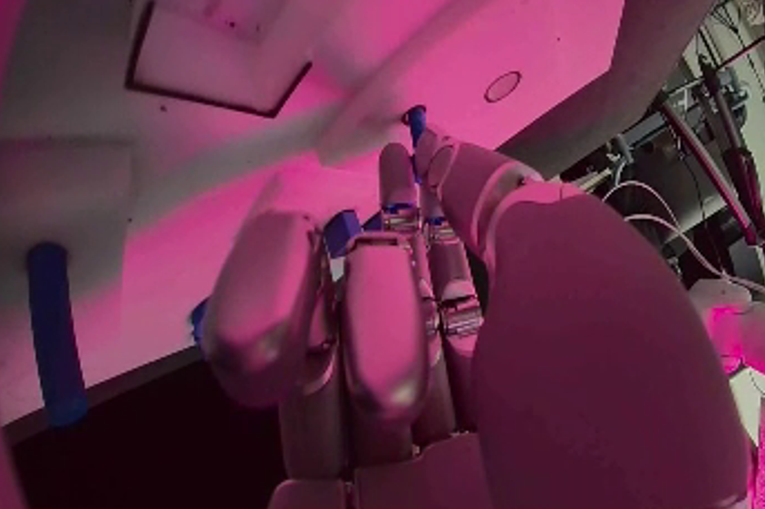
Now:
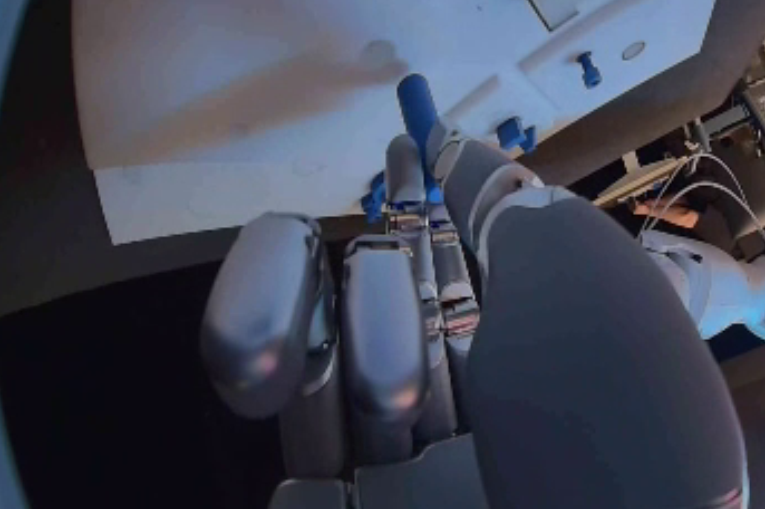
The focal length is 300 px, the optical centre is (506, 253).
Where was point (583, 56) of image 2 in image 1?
[414, 117]
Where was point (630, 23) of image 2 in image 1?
[484, 49]
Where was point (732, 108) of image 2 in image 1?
[650, 117]
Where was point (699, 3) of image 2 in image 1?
[602, 3]
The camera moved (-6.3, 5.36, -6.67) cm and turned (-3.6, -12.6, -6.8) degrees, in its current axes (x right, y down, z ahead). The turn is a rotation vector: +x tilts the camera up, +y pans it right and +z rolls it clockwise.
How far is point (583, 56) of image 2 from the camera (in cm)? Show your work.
Match in image 1: (414, 117)
Lens distortion: too large to triangulate
Estimated depth ≈ 19.8 cm
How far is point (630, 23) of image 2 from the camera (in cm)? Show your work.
Match in image 1: (484, 49)
Lens distortion: too large to triangulate
Estimated depth ≈ 18.0 cm
